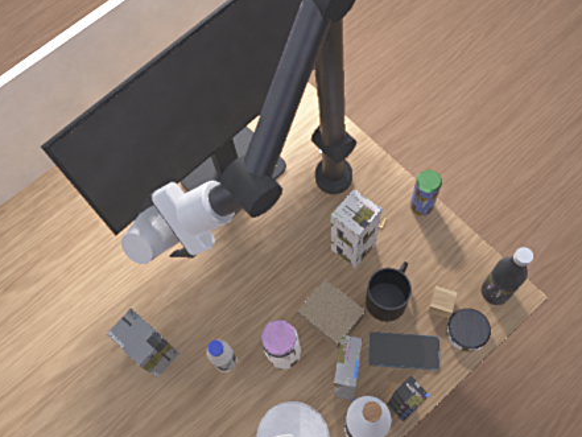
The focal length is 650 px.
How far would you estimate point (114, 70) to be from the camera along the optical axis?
150.1 centimetres

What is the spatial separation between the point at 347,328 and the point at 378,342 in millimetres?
81

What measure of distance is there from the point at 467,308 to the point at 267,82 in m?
0.628

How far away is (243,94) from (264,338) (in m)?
0.493

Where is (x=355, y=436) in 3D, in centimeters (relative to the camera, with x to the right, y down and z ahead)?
(11.0, 37.4, 113.7)

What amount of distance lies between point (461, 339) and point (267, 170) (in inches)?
24.40

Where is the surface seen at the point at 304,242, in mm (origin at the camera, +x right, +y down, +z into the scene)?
(29, 54, 1478)

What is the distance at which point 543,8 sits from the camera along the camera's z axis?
2433 millimetres

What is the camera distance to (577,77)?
231.1cm

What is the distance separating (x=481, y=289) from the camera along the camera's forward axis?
55.64 inches

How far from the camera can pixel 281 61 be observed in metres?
0.944

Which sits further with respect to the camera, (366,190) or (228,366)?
(366,190)

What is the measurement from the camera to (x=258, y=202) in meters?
0.957

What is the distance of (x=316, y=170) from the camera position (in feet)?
4.947

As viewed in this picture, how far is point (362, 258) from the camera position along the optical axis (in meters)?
1.437

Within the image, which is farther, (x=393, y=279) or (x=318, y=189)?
(x=318, y=189)

